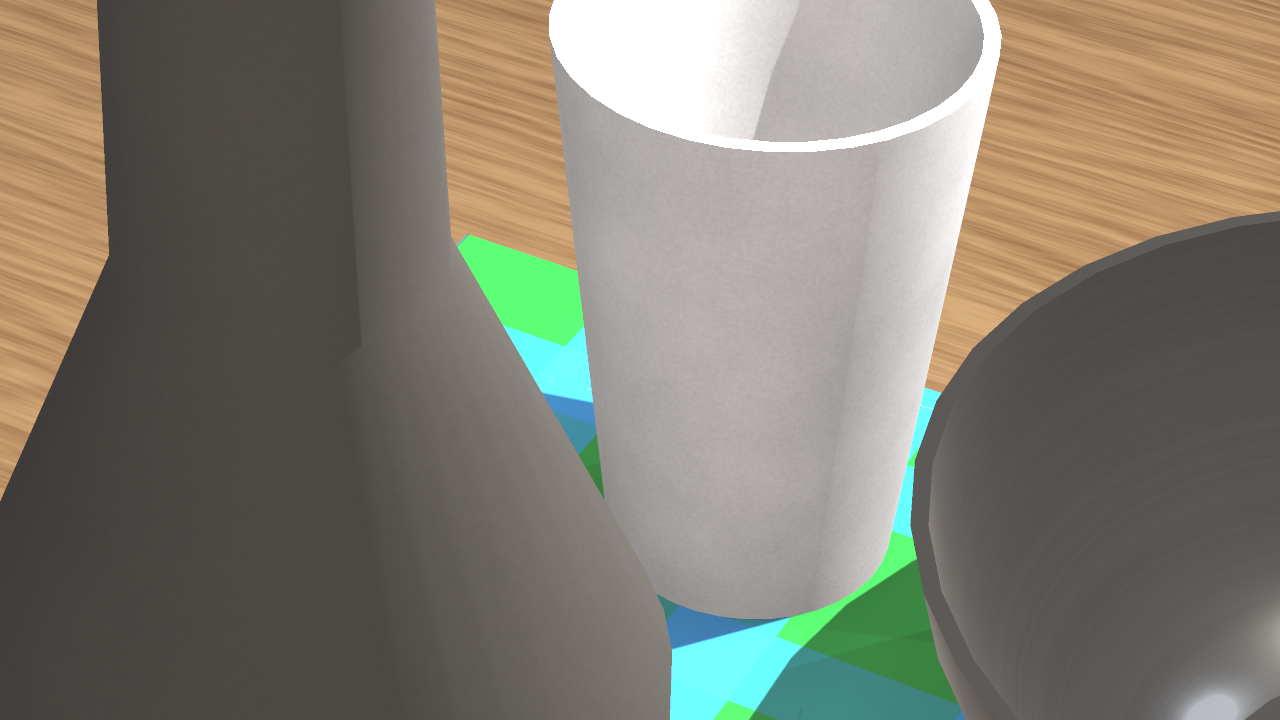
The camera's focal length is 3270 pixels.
Q1. The cup at [764, 271] — depth?
Options: 560 mm | 1083 mm | 149 mm | 289 mm
A1. 560 mm

Q2. Could you work out the distance between point [1187, 53] and the cup at [764, 271]?
Options: 1543 mm | 162 mm | 729 mm | 344 mm
A2. 1543 mm

Q3. quick q: point [576, 316] under 340 mm from the cam?
Options: No | Yes
A3. No

